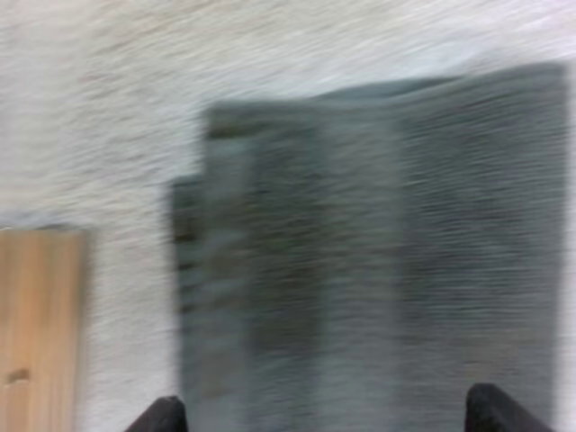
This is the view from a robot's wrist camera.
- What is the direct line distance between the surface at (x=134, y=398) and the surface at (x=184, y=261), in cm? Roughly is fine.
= 6
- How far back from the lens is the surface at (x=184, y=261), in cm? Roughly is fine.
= 22
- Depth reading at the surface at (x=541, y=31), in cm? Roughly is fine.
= 20
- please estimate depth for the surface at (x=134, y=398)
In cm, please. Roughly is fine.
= 23
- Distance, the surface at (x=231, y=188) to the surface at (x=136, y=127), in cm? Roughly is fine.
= 5
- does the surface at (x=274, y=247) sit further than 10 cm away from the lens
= Yes
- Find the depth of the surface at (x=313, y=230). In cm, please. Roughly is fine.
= 21
